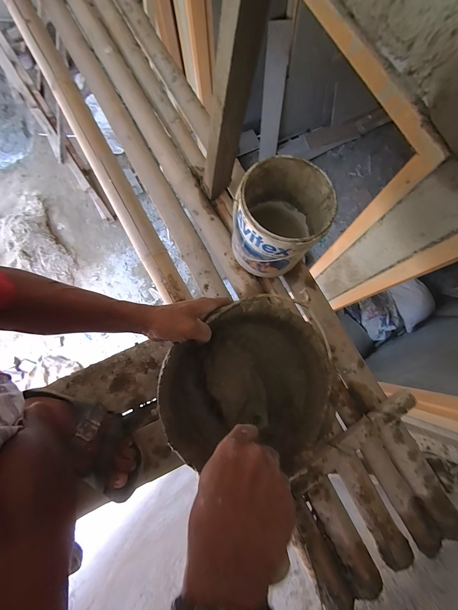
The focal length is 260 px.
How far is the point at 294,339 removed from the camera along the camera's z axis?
39.6 cm

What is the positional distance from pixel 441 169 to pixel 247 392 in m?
0.537

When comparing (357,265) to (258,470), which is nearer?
(258,470)

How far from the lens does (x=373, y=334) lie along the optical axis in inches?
98.75

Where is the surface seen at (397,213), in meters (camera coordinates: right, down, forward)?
(0.402, -0.219, 0.612)

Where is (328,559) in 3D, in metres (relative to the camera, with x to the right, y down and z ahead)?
(0.202, 0.516, 0.519)

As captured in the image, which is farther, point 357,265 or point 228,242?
point 357,265

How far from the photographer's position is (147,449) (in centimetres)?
47.8

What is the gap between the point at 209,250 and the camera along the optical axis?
66.9 centimetres

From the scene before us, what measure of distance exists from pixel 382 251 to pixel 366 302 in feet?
6.511

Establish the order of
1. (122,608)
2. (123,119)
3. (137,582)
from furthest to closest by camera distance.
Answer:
(137,582) → (122,608) → (123,119)

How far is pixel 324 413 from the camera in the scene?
1.187ft

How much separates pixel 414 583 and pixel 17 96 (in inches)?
115.11

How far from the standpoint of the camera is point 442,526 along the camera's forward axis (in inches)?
21.87

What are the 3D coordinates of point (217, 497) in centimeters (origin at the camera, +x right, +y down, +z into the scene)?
(-0.9, 15.2, 20.3)

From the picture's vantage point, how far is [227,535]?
18.4cm

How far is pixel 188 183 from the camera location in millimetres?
675

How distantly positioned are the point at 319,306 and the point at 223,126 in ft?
1.450

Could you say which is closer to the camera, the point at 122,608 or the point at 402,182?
the point at 402,182

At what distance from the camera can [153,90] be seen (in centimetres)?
78.2

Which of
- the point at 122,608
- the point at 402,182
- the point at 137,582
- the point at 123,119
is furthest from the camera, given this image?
the point at 137,582

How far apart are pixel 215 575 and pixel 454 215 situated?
64.3cm

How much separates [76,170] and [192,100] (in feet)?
6.745
